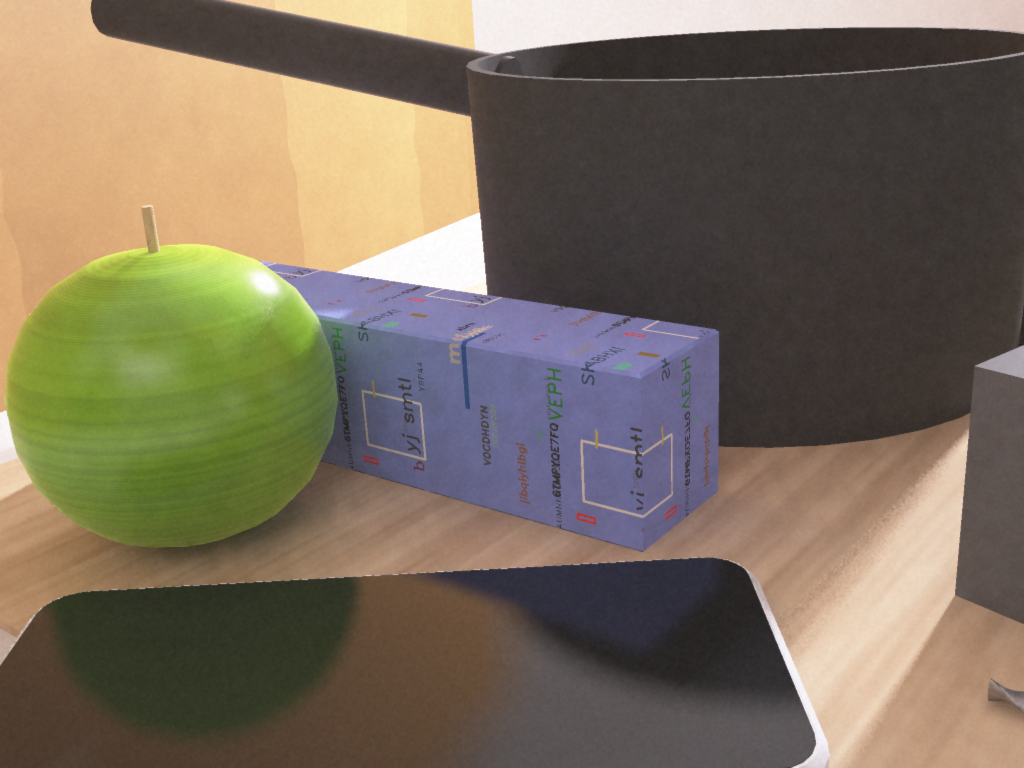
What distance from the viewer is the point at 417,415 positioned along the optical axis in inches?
11.23

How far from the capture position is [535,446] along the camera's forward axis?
265 millimetres

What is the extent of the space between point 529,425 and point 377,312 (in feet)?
0.186

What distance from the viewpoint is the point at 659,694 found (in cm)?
19.4

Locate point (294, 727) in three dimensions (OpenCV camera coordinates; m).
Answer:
(-0.036, 0.056, 0.191)

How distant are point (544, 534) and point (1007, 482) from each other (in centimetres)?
10.0

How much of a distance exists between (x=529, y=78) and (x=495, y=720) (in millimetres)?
176

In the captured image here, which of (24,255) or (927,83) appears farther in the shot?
(24,255)

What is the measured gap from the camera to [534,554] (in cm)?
25.9

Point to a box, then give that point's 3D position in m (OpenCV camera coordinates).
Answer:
[521,403], at (0.002, 0.004, 0.264)

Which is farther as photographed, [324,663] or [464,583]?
[464,583]

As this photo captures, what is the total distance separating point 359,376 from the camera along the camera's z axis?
0.963ft

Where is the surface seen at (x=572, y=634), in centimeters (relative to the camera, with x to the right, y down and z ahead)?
(1.1, 4.6, 21.2)

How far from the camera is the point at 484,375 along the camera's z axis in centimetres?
26.8

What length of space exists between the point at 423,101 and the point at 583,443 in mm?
183

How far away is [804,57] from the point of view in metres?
0.423

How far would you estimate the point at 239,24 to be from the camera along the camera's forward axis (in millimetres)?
416

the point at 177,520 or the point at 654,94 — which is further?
the point at 654,94
